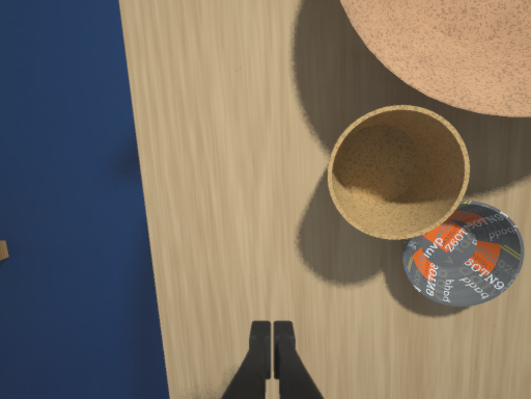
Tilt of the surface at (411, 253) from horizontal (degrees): 56
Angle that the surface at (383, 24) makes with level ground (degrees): 52
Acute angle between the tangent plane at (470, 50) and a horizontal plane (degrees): 52
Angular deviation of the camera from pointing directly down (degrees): 15
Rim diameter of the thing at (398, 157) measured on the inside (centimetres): 8.0
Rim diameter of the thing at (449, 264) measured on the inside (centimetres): 8.4
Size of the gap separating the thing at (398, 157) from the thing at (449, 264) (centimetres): 1.1
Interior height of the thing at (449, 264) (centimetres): 2.9
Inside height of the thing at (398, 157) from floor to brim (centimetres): 7.4
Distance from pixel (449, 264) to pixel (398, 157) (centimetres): 10.7
